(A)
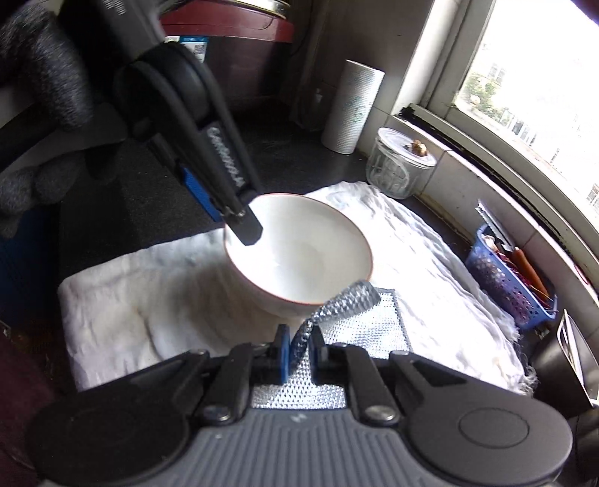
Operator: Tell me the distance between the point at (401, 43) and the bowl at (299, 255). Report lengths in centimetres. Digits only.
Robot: 44.5
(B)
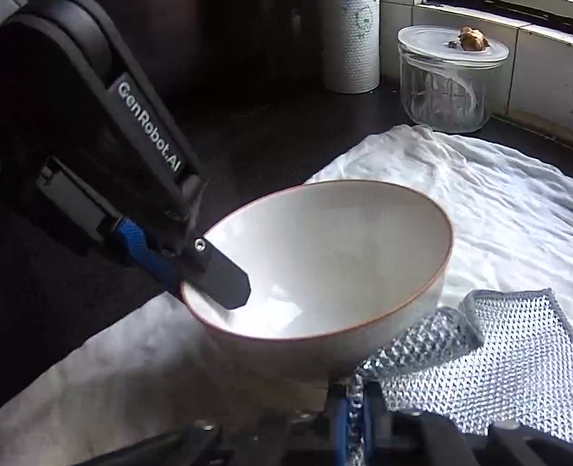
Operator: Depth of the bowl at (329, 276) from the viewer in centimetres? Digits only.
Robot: 20.6
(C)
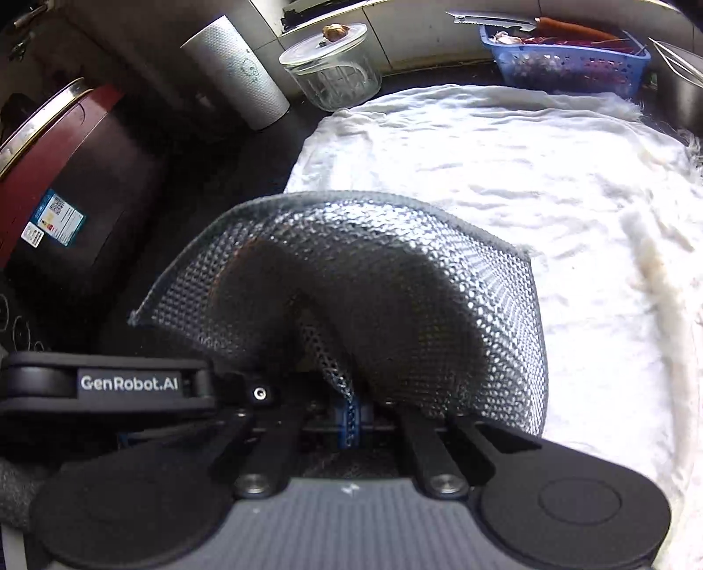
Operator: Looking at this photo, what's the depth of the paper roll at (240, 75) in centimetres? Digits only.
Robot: 32.3
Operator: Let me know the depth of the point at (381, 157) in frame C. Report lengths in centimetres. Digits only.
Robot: 25.3
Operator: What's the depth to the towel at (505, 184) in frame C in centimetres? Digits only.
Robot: 19.1
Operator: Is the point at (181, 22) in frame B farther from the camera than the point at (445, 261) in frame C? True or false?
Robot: true
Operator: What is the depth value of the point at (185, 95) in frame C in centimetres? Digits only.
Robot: 39.0
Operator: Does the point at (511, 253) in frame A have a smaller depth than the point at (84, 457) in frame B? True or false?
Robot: false
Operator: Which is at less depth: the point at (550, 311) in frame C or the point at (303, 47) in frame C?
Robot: point at (550, 311) in frame C
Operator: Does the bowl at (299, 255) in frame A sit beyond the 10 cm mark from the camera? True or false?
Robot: true
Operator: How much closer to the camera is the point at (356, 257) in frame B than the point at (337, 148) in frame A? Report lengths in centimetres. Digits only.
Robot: 28.9
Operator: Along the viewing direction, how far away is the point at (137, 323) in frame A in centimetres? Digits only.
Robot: 18.8
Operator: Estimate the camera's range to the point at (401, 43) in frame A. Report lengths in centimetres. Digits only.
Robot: 35.7
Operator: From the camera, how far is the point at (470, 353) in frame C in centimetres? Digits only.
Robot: 8.4
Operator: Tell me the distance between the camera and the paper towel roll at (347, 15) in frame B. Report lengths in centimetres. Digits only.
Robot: 43.6
